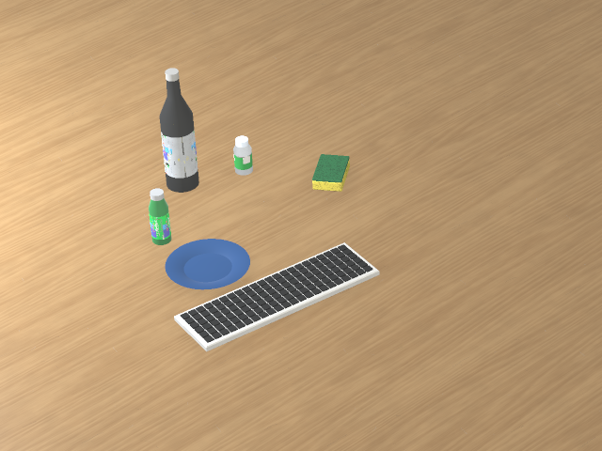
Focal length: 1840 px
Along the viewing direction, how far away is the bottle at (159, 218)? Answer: About 13.2 feet.
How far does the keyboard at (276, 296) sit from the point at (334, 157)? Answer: 1.7 feet or so.
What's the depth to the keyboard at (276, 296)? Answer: The camera is 12.7 feet from the keyboard at (276, 296).
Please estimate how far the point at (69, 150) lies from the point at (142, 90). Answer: ~1.0 feet
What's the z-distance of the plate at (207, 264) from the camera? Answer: About 13.1 feet from the camera.
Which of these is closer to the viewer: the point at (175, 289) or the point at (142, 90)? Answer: Should be the point at (175, 289).
